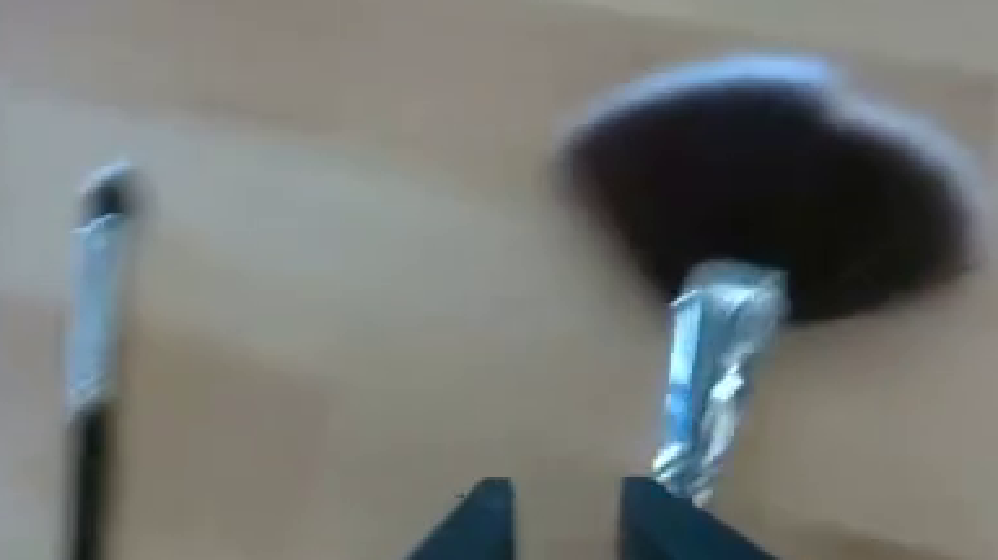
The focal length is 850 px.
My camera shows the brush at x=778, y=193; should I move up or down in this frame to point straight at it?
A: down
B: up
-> B: up
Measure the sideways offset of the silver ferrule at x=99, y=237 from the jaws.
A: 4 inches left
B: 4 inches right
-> A: 4 inches left
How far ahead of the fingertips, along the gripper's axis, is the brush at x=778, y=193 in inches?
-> 3 inches
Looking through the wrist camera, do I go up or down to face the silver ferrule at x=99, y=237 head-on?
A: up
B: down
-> A: up
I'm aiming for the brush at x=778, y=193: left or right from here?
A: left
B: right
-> B: right
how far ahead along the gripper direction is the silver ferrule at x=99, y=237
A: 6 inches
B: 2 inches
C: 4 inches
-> C: 4 inches
